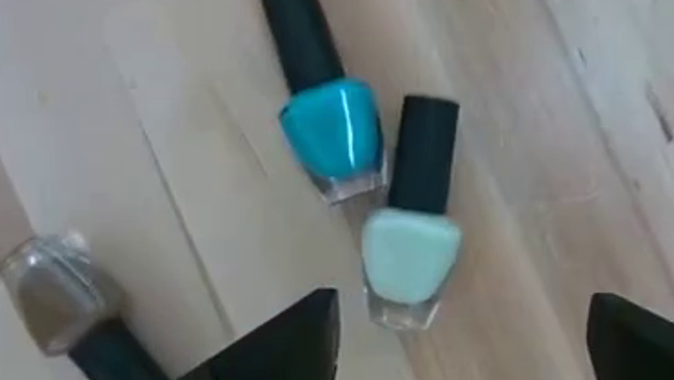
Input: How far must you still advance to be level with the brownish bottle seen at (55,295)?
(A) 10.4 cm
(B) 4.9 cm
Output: (B) 4.9 cm
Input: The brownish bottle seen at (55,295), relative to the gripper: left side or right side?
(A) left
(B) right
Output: (A) left
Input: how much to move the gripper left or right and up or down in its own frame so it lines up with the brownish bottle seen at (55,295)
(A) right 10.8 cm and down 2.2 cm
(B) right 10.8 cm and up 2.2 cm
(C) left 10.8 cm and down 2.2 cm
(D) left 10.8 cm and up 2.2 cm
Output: (C) left 10.8 cm and down 2.2 cm
